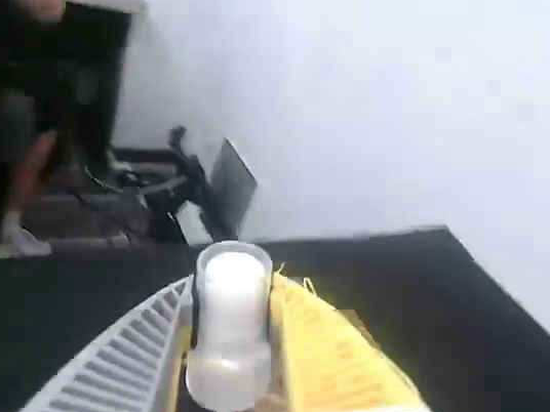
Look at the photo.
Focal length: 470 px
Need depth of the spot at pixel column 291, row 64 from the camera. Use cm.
I'd estimate 129.9 centimetres.
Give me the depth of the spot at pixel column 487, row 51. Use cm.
Roughly 78.8 centimetres.
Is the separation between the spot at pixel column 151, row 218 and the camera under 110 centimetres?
no
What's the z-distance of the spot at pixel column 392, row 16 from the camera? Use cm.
Somewhere near 96.9 centimetres.
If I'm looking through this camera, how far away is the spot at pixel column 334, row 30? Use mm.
The camera is 1131 millimetres from the spot at pixel column 334, row 30.
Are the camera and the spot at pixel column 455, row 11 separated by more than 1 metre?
no
